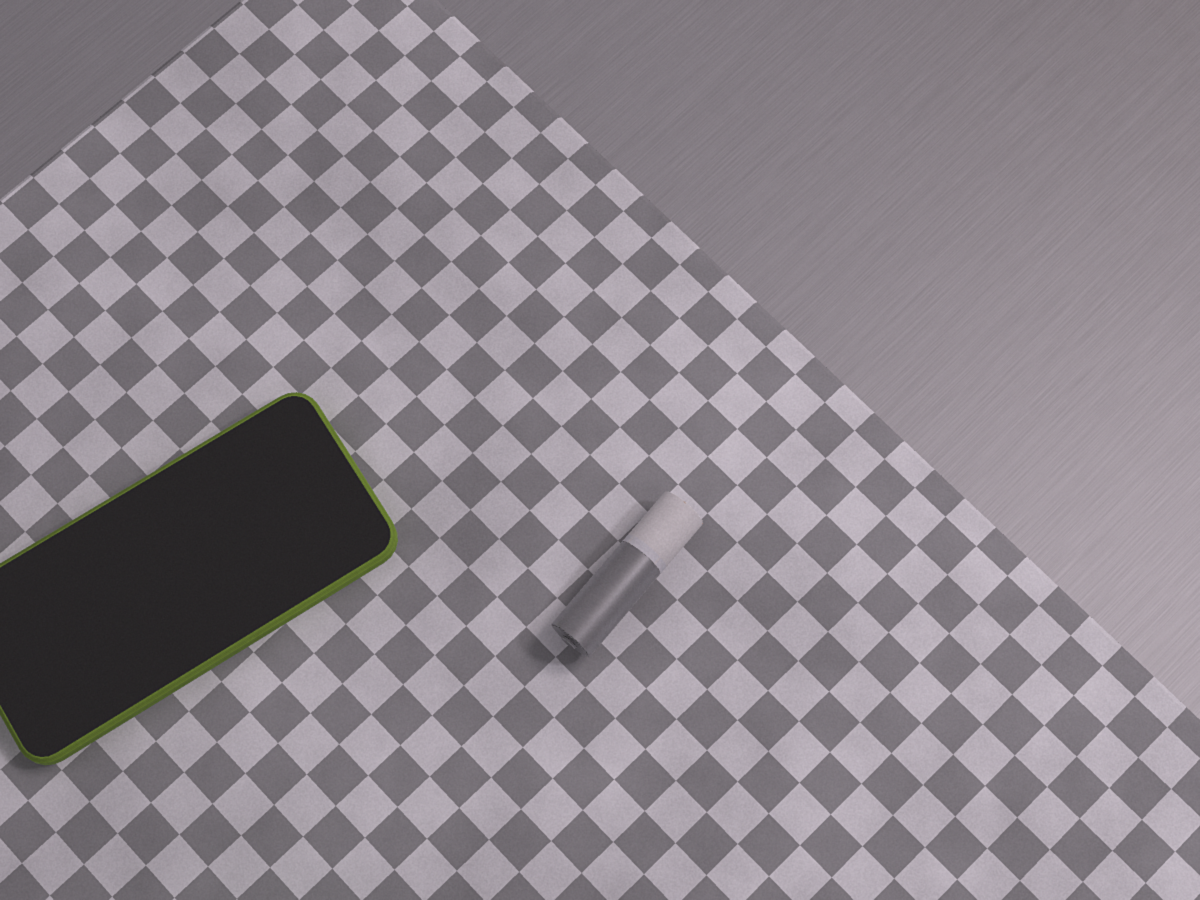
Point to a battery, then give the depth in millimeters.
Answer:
[627,574], 740 millimeters

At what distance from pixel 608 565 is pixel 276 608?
122 millimetres

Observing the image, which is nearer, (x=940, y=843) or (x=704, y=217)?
(x=940, y=843)

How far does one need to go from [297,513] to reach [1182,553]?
1006 mm

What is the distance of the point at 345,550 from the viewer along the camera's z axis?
0.754 m

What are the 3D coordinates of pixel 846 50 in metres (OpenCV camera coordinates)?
(0.206, -0.334, 1.720)

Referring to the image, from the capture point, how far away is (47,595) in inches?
29.53

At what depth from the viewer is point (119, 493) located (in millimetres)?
762

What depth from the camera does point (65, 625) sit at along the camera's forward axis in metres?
0.747

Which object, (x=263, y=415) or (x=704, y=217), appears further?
(x=704, y=217)

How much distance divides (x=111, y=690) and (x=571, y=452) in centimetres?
18.9

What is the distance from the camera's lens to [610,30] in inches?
68.02

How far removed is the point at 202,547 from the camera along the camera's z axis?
75.5 cm

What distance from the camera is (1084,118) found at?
1.700 metres

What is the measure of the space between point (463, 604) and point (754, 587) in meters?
0.107

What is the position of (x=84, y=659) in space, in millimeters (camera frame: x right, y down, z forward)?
(-186, 76, 743)

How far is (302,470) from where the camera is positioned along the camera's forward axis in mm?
763
